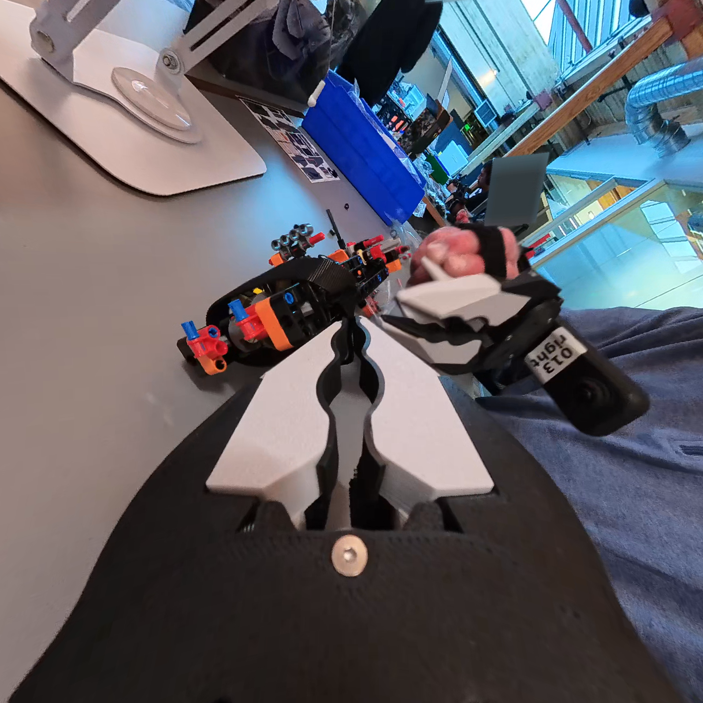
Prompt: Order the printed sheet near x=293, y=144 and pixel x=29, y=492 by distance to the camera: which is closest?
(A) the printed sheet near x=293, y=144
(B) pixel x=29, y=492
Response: (B) pixel x=29, y=492

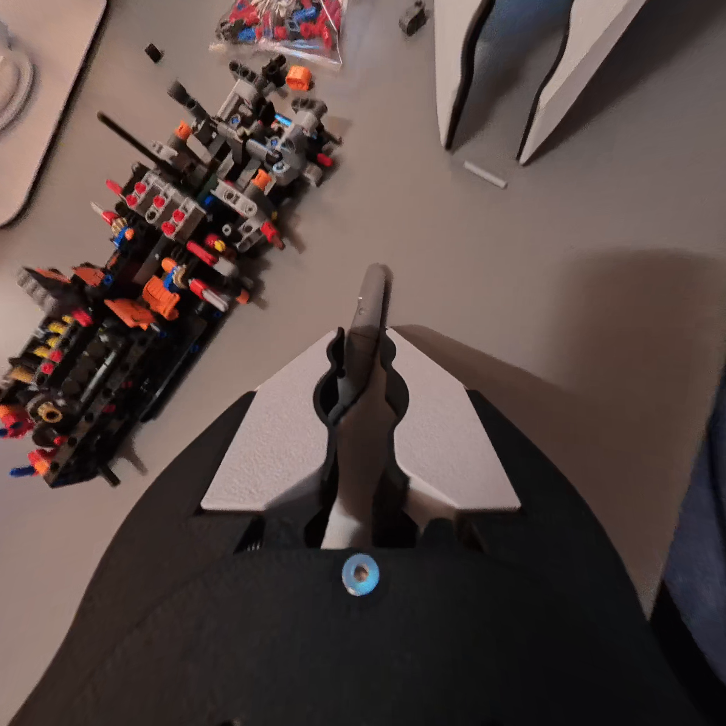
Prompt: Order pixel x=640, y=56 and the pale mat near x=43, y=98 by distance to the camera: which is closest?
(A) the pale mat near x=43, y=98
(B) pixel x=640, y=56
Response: (B) pixel x=640, y=56

